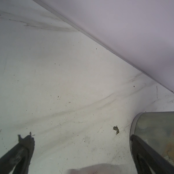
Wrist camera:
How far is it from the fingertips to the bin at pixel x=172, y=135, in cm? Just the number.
33.1
